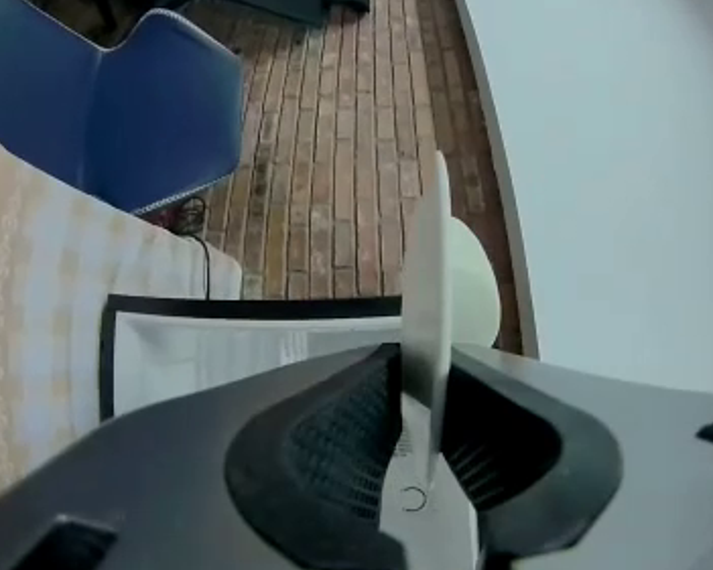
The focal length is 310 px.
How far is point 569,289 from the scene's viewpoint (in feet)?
1.834

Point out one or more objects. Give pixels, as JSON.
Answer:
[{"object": "plate", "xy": [427, 274]}]

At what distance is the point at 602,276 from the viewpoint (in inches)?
21.61

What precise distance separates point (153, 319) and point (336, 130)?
678mm

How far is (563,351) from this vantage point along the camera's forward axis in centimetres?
55.1

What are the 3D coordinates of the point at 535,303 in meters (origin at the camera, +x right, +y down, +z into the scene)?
(0.356, 0.052, 0.568)

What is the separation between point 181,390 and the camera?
19.27 inches

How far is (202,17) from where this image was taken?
94.3 cm

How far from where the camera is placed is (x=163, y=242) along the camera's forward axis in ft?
1.693

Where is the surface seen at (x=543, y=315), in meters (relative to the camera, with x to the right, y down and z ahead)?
(0.371, 0.079, 0.564)

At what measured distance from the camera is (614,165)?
21.95 inches

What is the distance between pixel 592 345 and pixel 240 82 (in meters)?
0.974

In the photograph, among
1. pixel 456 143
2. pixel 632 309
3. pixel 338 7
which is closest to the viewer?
pixel 632 309

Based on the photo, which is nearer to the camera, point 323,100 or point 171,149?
point 171,149

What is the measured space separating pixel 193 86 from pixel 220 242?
1.319 feet

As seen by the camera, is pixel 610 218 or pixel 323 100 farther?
pixel 323 100

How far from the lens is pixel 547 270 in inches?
22.41

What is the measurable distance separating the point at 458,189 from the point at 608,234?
392mm
